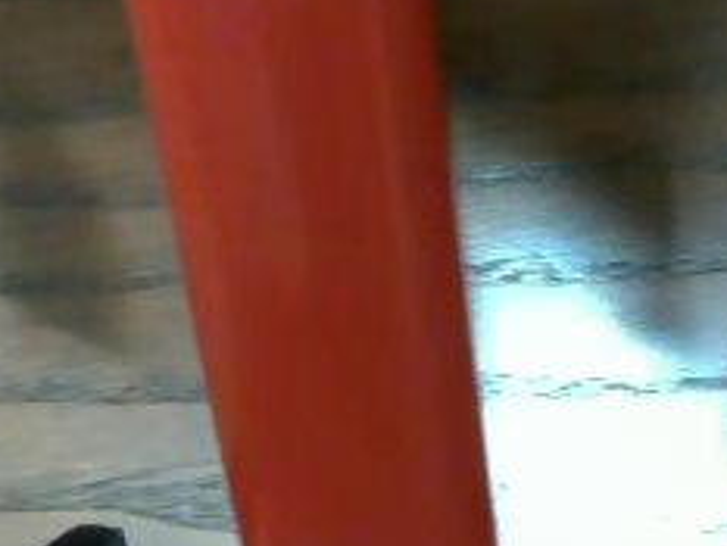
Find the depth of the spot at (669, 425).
around 11.6 centimetres
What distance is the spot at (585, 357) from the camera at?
around 11.3 centimetres
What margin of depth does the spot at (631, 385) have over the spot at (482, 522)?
around 3.6 centimetres
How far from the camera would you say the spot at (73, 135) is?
around 10.7 centimetres
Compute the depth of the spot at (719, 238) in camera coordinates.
around 10.7 centimetres
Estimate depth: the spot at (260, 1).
around 6.8 centimetres
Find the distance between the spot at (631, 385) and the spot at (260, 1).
around 6.7 centimetres
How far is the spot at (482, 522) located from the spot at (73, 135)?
around 5.9 centimetres
